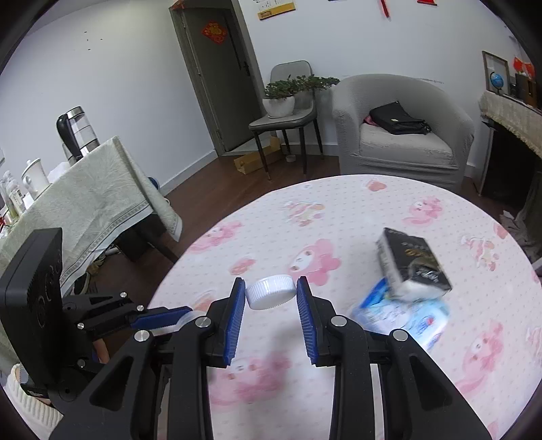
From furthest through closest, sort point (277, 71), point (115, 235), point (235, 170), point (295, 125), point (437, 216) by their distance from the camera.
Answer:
1. point (235, 170)
2. point (277, 71)
3. point (295, 125)
4. point (115, 235)
5. point (437, 216)

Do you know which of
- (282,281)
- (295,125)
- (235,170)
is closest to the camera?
(282,281)

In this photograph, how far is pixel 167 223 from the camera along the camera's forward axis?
0.654 metres

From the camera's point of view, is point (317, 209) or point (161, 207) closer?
point (317, 209)

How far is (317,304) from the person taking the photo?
0.307 feet

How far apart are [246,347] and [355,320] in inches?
3.61

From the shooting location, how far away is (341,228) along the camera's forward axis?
233 mm

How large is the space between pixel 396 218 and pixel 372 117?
3.669ft

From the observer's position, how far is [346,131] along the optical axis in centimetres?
78.9

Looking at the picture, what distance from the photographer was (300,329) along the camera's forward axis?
156mm

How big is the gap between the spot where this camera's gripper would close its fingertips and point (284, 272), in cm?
7.9

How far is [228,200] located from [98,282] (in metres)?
1.178

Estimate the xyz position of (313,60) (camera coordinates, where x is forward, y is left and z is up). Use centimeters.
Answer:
(111.1, -31.2, 121.1)

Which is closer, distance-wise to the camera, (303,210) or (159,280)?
(303,210)

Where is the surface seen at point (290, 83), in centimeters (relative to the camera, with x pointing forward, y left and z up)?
(107.6, -12.6, 91.4)

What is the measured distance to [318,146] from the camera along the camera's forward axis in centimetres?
158.8

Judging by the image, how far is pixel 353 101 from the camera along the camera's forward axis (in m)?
0.840

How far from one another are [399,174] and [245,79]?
2.377 m

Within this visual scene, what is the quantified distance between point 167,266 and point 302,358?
1.101 meters

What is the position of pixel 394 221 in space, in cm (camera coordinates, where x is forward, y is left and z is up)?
(21.8, -14.9, 0.8)

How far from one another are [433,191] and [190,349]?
1.125 ft

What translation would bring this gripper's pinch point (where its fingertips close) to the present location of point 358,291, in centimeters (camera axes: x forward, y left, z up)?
(3.9, -7.8, -2.0)

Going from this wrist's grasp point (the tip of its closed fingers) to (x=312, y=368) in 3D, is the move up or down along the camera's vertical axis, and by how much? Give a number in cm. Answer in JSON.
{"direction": "down", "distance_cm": 6.9}

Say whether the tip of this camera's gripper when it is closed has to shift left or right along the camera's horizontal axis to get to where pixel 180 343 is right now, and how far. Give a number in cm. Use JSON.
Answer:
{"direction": "left", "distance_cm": 3.4}

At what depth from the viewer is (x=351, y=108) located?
75.0 cm

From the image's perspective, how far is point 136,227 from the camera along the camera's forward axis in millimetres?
682

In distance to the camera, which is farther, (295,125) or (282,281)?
(295,125)
